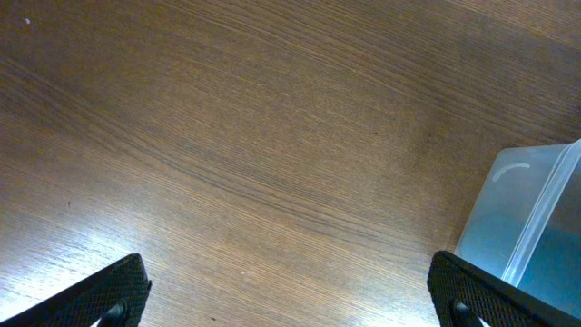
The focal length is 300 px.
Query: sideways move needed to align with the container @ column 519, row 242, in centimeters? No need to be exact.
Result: 16 centimeters to the right
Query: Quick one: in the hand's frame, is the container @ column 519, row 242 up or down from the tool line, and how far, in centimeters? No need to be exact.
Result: 7 centimeters down
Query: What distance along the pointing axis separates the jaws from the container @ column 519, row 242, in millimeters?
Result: 93 millimeters
